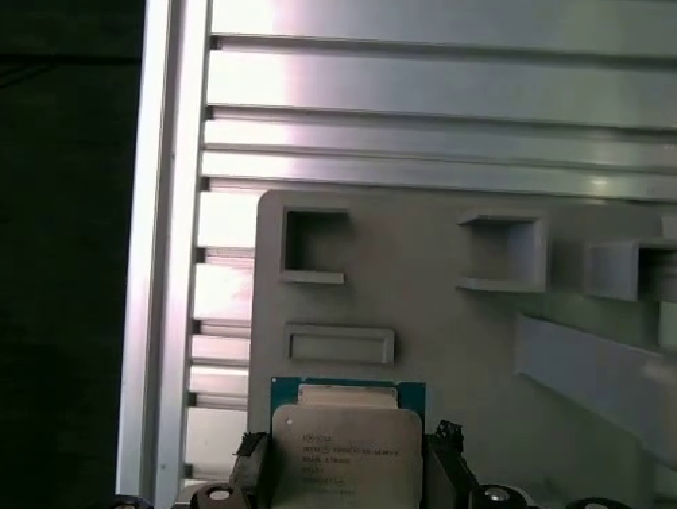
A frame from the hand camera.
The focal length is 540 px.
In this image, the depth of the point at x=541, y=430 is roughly 29.1 centimeters.
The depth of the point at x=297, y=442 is 15.3 centimeters.
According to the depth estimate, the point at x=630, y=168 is 29.9 centimeters from the camera.
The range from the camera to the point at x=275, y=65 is 29.4 centimeters.
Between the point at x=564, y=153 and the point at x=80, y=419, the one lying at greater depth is the point at x=80, y=419.
